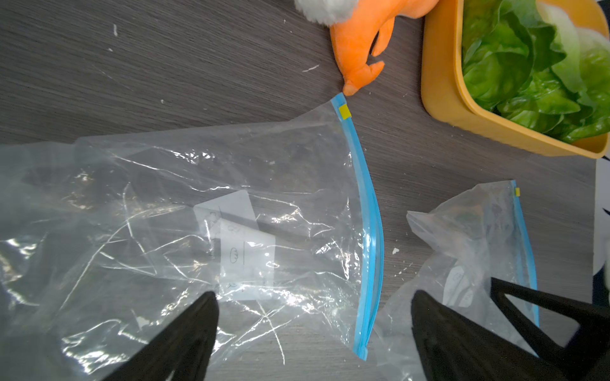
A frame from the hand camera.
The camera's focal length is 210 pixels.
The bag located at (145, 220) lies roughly 0.179 metres from the fingertips.
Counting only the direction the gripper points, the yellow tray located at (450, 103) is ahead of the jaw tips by 0.210 metres.
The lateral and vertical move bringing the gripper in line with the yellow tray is 0.170 metres right and 0.051 metres up.
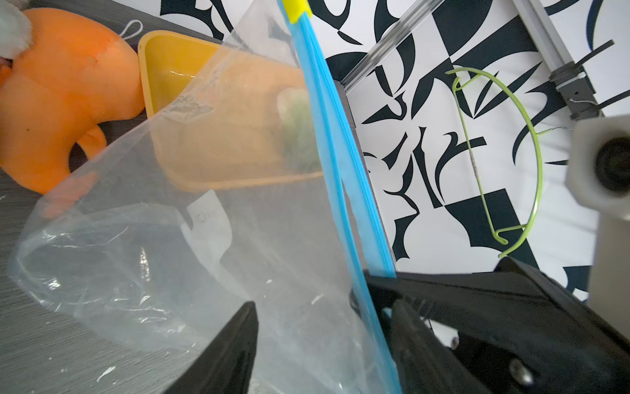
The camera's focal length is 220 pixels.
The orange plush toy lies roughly 0.351 metres from the fingertips.
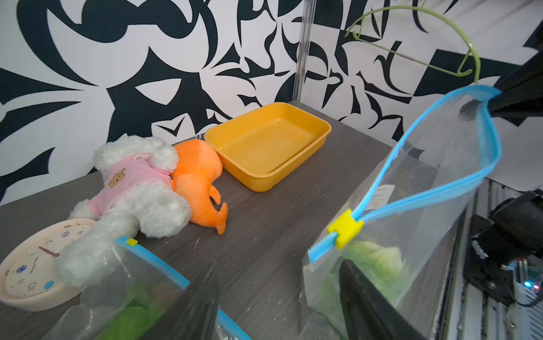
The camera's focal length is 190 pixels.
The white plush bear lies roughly 0.316 metres from the fingertips.
